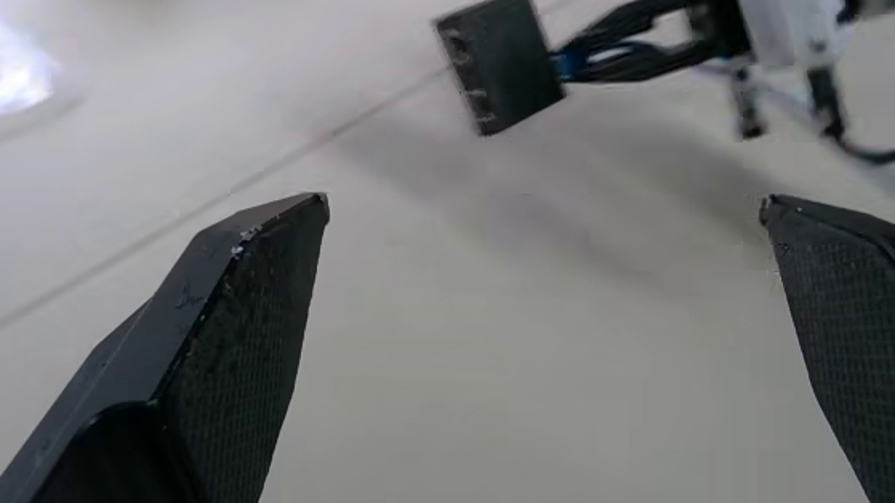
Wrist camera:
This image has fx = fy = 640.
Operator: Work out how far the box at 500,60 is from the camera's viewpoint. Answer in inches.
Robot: The depth is 11.4 inches.
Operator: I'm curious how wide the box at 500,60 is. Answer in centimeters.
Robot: Approximately 4.4 centimeters.
